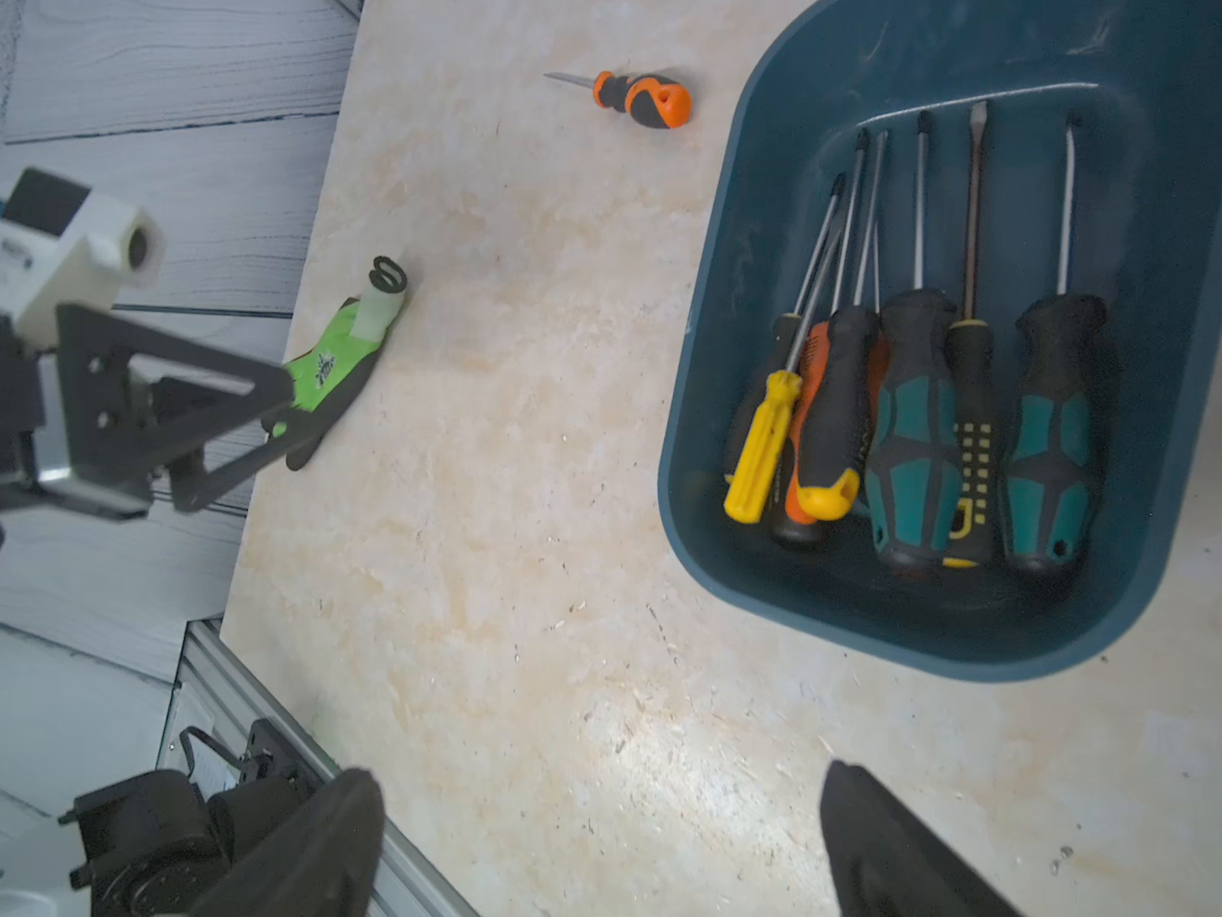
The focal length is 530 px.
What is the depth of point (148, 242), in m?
0.251
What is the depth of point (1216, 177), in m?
0.178
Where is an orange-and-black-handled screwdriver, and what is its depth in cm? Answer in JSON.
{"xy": [653, 97], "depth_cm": 32.5}
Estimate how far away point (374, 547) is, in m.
0.457
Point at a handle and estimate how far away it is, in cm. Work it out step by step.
Position in the image: (1052, 481)
Opposite edges: (1043, 575), (1069, 294)
Span in pixels = √((1069 − 1043)² + (575 − 294)²) = 282 px
Physical span ≈ 9.8 cm
Distance = focal length × physical span ÷ span in pixels = 530 × 9.8 ÷ 282 = 18.4 cm
